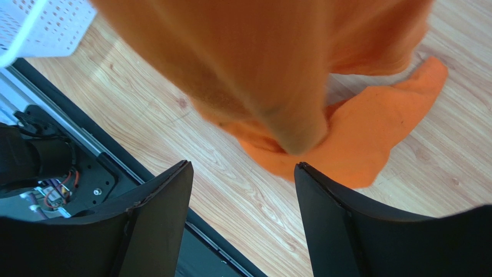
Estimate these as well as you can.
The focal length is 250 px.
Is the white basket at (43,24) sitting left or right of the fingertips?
Left.
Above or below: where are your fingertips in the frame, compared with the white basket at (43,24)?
Below.
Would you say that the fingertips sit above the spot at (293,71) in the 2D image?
No.
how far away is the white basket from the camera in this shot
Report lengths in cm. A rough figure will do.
29 cm.
